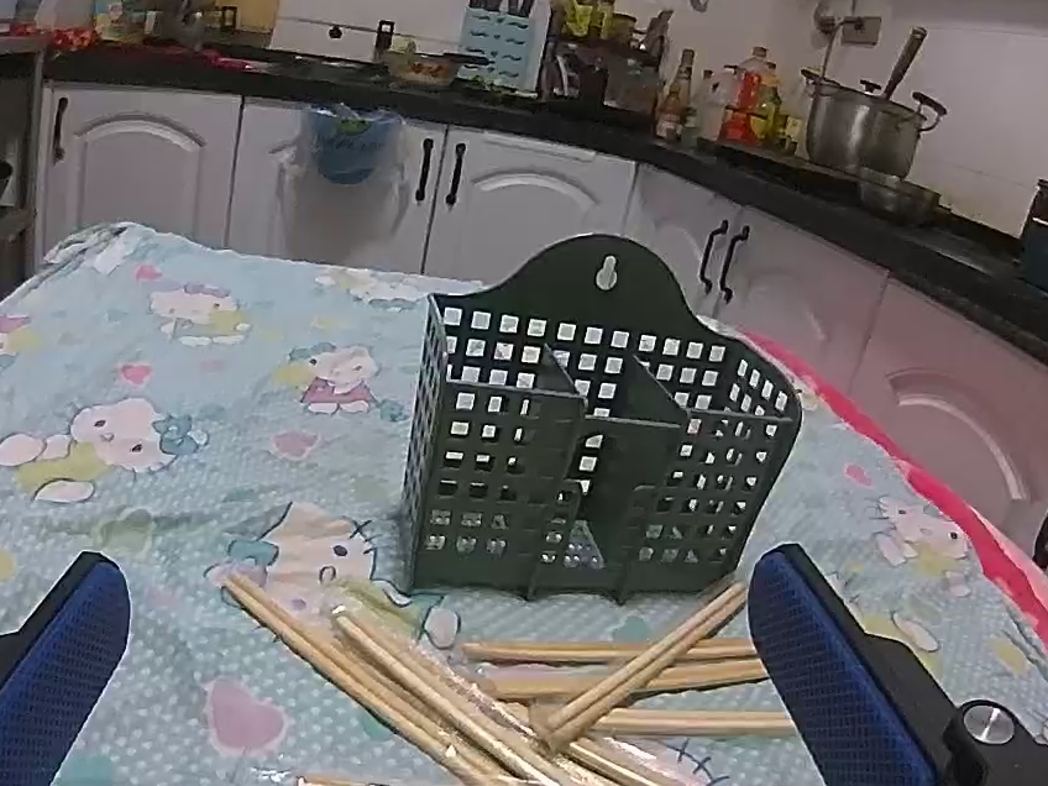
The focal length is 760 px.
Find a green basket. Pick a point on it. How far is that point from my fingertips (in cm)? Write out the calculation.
Where the fingertips would meet: pixel (425, 558), depth ≈ 13.1 cm
Green basket: pixel (597, 444), depth ≈ 35.2 cm
Forward = object depth − fingertip depth = 35.2 − 13.1 = 22.1 cm
Right of the fingertips ≈ 8.1 cm
Down from the fingertips ≈ 0.5 cm
Straight-line distance = √(forward² + right² + down²) = √(22.1² + 8.1² + 0.5²) = 23.5 cm
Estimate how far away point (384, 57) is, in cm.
178.7
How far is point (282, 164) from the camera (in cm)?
147.6
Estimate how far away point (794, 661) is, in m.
0.091
